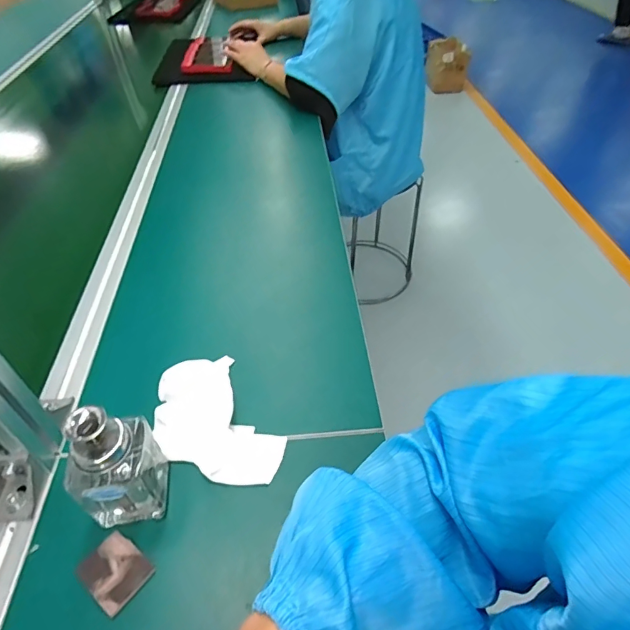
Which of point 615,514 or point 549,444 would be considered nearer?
point 615,514

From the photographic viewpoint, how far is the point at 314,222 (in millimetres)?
1330

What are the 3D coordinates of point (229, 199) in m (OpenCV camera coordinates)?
(-0.247, -0.333, 1.286)

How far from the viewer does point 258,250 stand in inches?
54.45

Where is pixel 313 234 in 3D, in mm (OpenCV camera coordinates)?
(-5, -244, 1360)

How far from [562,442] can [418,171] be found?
1121 millimetres

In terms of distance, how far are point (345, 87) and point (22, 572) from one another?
0.956 meters

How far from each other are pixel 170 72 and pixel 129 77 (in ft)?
3.343

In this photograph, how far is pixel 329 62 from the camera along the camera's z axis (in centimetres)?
89.0

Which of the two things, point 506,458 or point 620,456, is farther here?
point 506,458

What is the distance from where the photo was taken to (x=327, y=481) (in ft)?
1.107

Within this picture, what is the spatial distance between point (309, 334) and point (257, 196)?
48.3cm

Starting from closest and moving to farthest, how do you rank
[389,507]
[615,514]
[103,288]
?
[615,514] → [389,507] → [103,288]

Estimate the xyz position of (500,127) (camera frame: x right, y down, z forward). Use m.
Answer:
(0.977, -0.990, 2.361)

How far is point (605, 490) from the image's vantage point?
0.185 m

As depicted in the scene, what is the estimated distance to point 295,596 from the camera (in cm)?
28.2

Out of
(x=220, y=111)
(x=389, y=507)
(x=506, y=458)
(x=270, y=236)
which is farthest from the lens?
(x=270, y=236)

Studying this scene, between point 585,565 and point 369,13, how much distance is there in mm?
1003

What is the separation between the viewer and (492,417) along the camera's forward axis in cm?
30.1

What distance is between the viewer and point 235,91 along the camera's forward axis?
3.626ft

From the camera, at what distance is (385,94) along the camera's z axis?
1.003m

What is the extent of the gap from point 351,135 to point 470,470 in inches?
37.18
